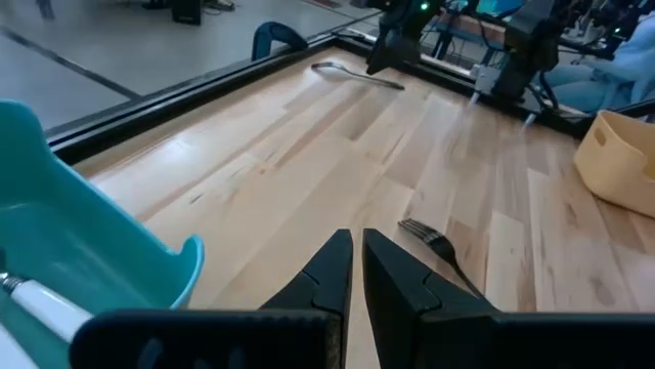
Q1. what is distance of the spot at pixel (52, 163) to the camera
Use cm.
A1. roughly 22.0 centimetres

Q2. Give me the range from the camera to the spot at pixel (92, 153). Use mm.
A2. roughly 301 millimetres

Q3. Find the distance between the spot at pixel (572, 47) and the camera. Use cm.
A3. roughly 143.3 centimetres

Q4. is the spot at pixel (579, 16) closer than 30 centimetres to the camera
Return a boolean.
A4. false

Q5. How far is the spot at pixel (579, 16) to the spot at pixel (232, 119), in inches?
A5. roughly 23.8 inches

